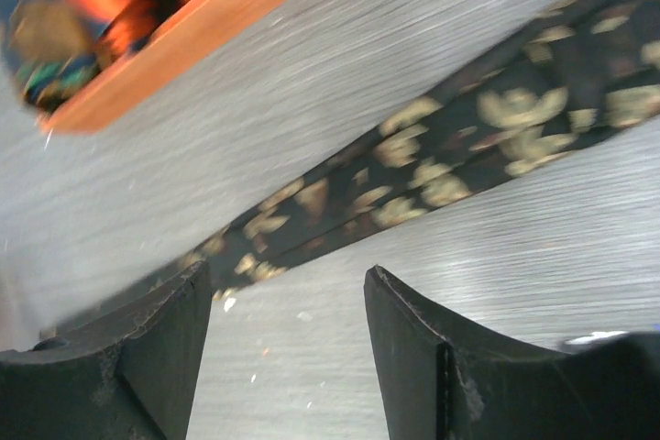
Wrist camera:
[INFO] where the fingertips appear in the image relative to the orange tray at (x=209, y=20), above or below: below
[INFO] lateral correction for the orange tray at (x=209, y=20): left
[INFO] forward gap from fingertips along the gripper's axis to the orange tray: 16 cm
